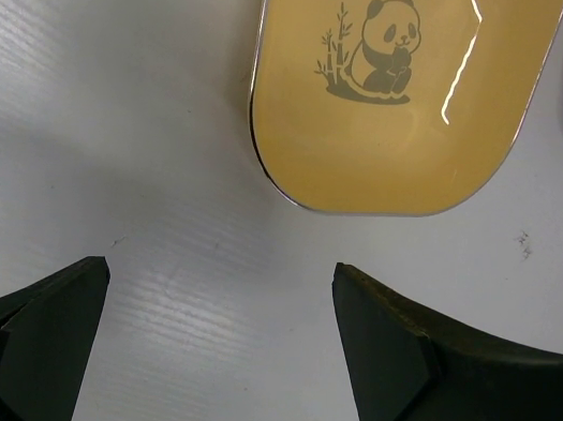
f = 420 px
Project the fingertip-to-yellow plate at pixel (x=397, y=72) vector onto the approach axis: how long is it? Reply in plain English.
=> The yellow plate lies ahead of the gripper tips, along the gripper axis, by 4.3 in.
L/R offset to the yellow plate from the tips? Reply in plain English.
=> With respect to the gripper tips, the lateral displacement of the yellow plate is 3.4 in to the right.
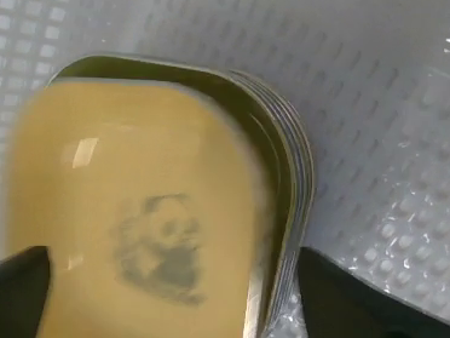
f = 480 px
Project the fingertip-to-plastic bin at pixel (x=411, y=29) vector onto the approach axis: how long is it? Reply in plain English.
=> The plastic bin lies ahead of the gripper tips, along the gripper axis, by 4.4 in.
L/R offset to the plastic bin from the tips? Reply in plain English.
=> With respect to the gripper tips, the lateral displacement of the plastic bin is 4.1 in to the right.
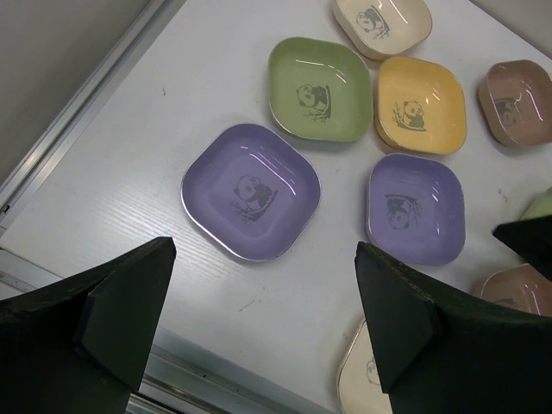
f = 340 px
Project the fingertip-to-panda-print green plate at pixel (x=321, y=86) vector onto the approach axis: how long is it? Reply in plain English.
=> The panda-print green plate lies ahead of the gripper tips, along the gripper axis, by 13.8 in.
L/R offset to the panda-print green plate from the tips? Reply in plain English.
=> With respect to the gripper tips, the lateral displacement of the panda-print green plate is 2.6 in to the right.
